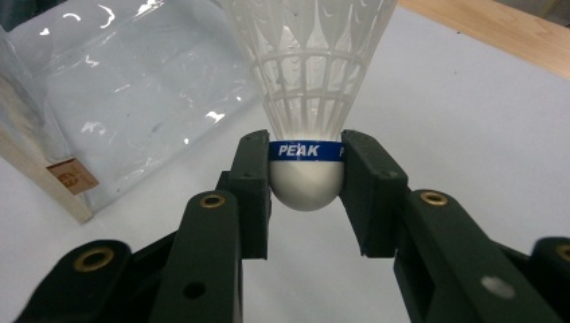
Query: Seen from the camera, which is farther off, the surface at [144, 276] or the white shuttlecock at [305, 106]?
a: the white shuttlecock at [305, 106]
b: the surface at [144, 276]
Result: a: the white shuttlecock at [305, 106]
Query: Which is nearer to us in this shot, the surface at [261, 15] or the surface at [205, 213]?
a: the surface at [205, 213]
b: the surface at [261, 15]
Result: a: the surface at [205, 213]
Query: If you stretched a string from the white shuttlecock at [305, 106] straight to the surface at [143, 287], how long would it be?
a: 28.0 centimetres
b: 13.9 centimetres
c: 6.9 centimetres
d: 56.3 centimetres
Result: c: 6.9 centimetres
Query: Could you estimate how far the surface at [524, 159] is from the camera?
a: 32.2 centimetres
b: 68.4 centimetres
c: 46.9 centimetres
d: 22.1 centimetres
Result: d: 22.1 centimetres
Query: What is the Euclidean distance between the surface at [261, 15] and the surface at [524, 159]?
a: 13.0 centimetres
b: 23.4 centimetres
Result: b: 23.4 centimetres
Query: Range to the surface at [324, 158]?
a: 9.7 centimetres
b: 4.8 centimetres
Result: a: 9.7 centimetres
